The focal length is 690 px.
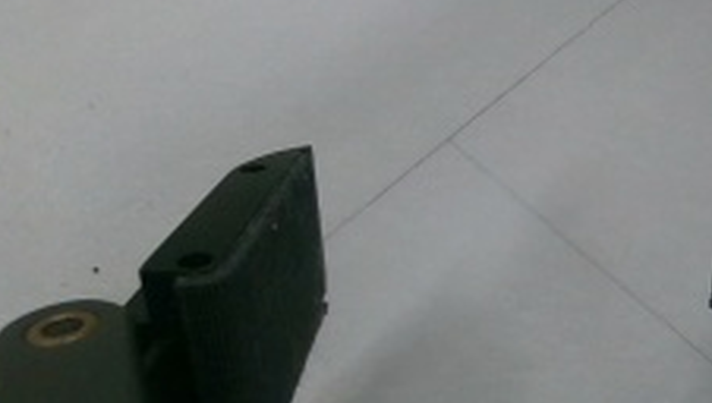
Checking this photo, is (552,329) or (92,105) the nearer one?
(552,329)

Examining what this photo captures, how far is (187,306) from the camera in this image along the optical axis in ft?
0.260

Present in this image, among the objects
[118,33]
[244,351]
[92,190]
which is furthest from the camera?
[118,33]

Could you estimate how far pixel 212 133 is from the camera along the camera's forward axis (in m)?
0.164

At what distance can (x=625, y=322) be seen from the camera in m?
0.131

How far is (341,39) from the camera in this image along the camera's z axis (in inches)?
6.91

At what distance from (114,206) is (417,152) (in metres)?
0.066

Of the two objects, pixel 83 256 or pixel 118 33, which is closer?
pixel 83 256

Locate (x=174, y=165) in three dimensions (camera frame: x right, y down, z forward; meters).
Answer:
(-0.039, -0.007, 0.161)

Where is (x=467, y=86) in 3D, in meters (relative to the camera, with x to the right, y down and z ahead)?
(0.027, -0.027, 0.165)

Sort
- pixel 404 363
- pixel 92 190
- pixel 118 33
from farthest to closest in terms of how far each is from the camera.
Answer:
pixel 118 33 → pixel 92 190 → pixel 404 363

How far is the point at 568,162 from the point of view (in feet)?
0.496

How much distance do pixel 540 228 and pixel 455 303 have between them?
0.084ft

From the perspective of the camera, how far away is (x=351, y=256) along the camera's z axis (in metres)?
0.145

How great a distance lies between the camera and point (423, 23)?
17.6 cm

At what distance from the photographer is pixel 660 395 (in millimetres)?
123

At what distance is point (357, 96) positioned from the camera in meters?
0.166

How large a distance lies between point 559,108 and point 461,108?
2.3 cm

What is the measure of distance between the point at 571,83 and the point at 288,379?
0.104m

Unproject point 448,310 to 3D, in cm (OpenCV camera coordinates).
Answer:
(1.9, 2.2, 13.7)

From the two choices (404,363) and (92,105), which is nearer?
(404,363)

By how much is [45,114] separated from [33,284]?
43 mm
